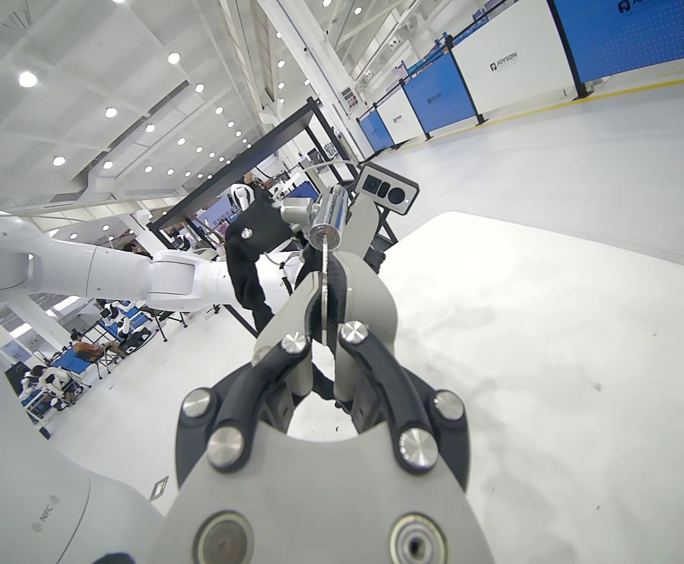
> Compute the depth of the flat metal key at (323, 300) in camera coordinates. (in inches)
4 in.
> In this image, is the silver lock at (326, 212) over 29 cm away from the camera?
No.
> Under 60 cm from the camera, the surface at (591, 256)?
Yes.
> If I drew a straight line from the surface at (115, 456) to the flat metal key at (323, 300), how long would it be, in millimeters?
3141 mm.
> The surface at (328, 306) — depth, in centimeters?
11 cm.
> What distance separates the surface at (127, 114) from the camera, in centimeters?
421 cm.
